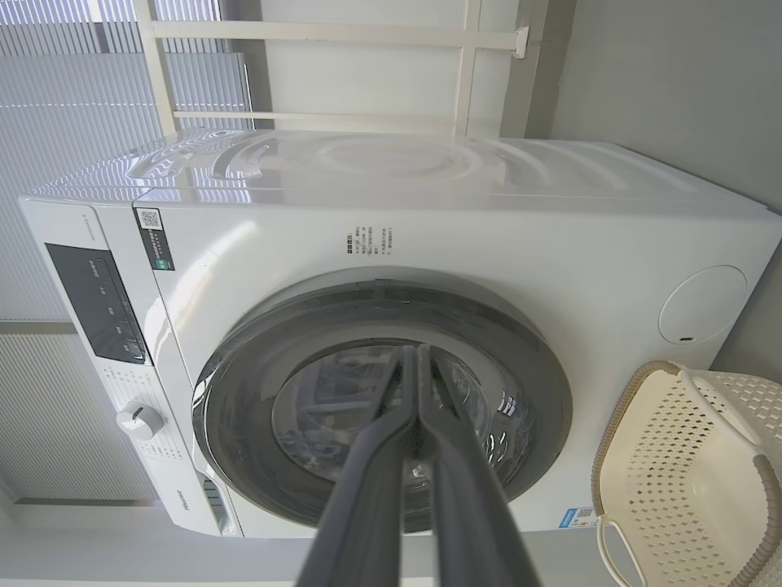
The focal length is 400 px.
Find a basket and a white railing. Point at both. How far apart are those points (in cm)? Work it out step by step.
Basket: pixel (735, 486), depth ≈ 48.8 cm
White railing: pixel (472, 39), depth ≈ 98.4 cm
Difference across the image ≈ 91.8 cm
Depth difference = 98.4 - 48.8 = 49.6 cm
Straight-line distance = √(difference across the image² + depth difference²) = √(91.8² + 49.6²) = 104.3 cm
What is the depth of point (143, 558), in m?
1.614
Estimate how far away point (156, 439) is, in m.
0.539
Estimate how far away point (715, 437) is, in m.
0.506
